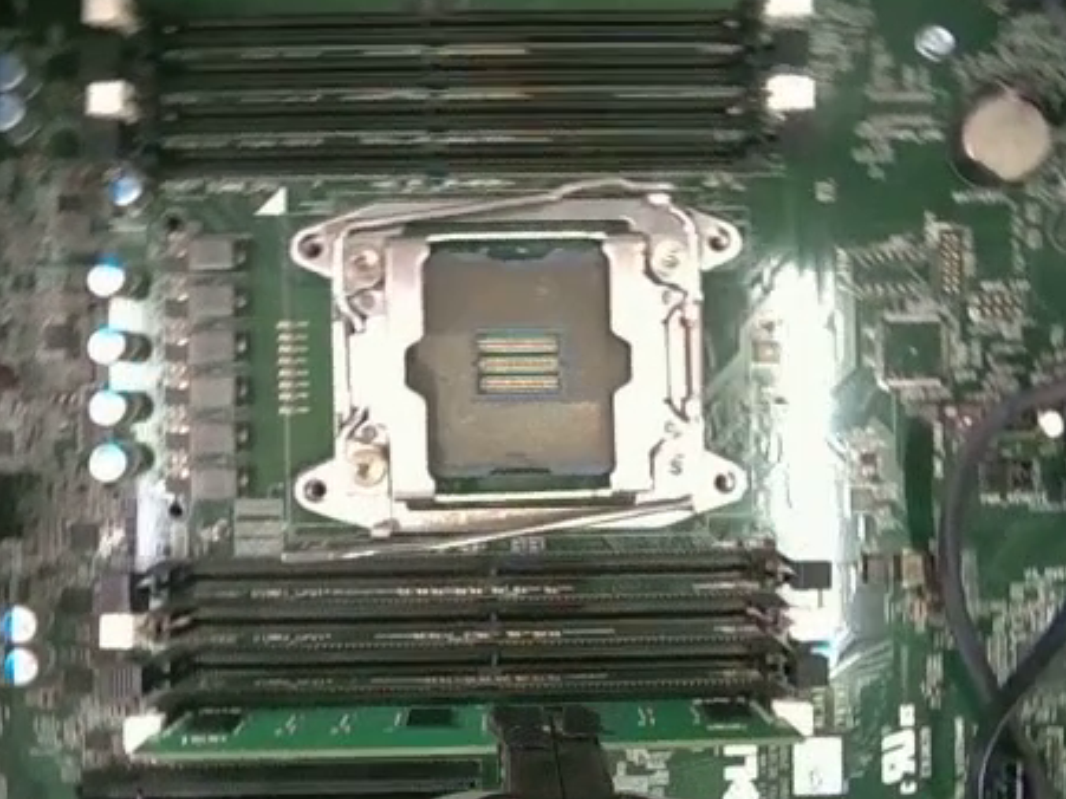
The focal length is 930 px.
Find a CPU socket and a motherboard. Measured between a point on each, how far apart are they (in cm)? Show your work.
CPU socket: at (518, 367), depth ≈ 21.3 cm
Motherboard: at (367, 367), depth ≈ 20.9 cm
Offset across the image ≈ 3.4 cm
Depth offset = 21.3 - 20.9 = 0.4 cm
Total distance = sqrt(offset across the image^2 + depth offset^2) = sqrt(3.4^2 + 0.4^2) = 3.4 cm
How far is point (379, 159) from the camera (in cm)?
21.3
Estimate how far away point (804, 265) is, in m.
0.217
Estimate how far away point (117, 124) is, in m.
0.199
